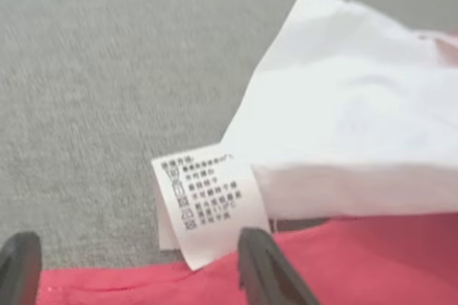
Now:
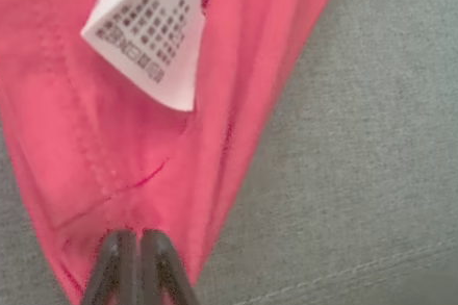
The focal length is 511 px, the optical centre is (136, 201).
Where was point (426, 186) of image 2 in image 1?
out of view
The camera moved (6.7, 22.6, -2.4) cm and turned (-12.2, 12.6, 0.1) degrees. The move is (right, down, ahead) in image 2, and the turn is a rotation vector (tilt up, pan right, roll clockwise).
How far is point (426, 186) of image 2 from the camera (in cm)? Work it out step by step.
Same point in image 1: out of view, so can't triangulate
Estimated depth ≈ 18.8 cm
